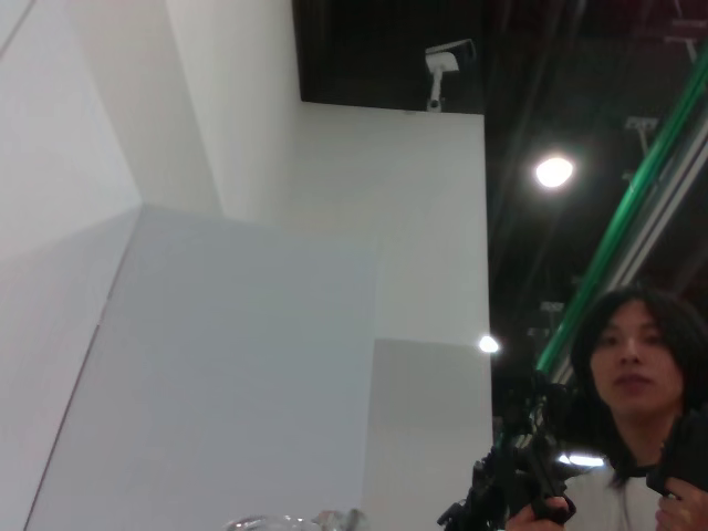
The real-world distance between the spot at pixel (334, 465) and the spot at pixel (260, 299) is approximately 0.9 ft.
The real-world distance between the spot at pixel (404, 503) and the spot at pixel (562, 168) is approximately 6.7 ft.
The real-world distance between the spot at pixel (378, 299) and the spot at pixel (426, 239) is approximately 1.0 ft.
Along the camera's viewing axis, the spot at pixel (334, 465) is 2.8 ft out.
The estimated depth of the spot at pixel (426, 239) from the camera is 7.6 ft.
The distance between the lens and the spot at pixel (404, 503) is 5.9 ft.
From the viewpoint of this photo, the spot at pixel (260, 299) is 3.2 ft away.
